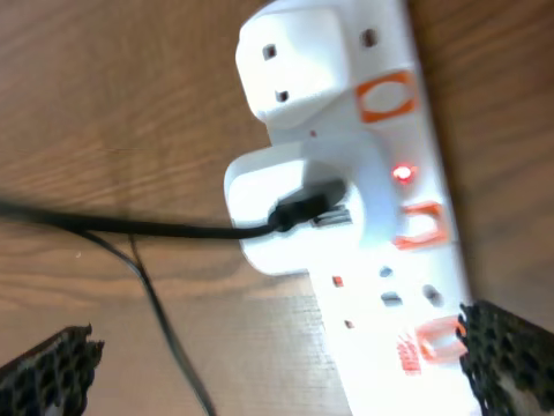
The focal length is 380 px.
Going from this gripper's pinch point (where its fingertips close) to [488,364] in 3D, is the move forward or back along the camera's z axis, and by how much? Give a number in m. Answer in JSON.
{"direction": "back", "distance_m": 0.017}

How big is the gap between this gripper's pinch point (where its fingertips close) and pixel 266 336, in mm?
148

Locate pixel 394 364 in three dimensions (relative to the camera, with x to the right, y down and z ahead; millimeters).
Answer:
(55, 73, 177)

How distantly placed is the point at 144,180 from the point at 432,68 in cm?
17.5

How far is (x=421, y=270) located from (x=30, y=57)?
0.912 ft

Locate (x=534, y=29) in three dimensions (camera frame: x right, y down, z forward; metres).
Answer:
(0.097, -0.067, 0.144)

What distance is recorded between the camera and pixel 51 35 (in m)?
0.235

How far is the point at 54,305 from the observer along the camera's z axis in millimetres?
320

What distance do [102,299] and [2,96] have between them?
17.1cm

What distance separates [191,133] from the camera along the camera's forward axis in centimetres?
21.4

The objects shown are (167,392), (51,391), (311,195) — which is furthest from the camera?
(167,392)

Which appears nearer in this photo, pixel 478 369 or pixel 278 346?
pixel 478 369

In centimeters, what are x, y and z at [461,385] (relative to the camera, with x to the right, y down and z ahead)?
(4.2, 4.0, 8.7)

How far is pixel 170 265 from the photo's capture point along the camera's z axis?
25.1cm

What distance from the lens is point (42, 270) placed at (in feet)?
1.028

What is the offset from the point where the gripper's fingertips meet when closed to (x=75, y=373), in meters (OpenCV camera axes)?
(-0.045, 0.006, -0.006)

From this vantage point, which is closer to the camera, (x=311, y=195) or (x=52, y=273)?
(x=311, y=195)

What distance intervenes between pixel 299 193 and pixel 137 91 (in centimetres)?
14.7

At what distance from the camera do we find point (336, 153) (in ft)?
0.420

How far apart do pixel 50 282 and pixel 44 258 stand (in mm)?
23

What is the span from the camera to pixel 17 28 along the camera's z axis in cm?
24.5

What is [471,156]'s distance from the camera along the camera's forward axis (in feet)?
0.538

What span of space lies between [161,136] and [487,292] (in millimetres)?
193

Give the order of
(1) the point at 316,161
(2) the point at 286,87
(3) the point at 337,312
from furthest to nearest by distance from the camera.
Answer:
(3) the point at 337,312 > (2) the point at 286,87 > (1) the point at 316,161

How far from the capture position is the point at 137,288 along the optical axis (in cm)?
27.0

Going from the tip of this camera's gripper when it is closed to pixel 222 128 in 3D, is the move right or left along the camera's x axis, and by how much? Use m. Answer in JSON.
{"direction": "left", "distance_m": 0.027}

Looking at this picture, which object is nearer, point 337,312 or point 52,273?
point 337,312
